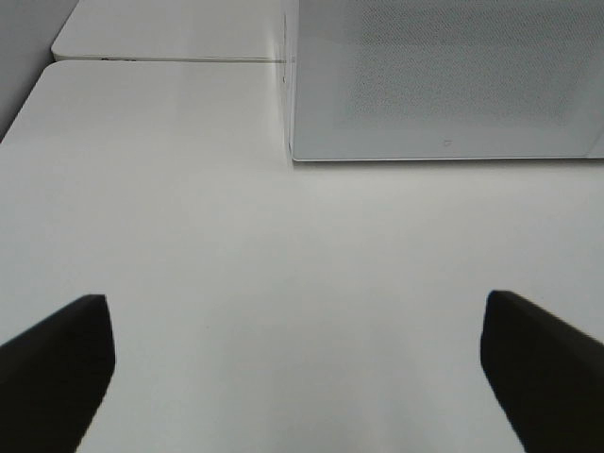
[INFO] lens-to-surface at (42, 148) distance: 0.55 m
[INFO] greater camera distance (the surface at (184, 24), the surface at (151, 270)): The surface at (184, 24)
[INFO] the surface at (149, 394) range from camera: 0.36 m
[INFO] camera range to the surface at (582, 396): 0.08 m
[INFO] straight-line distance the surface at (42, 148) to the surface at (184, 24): 0.34 m
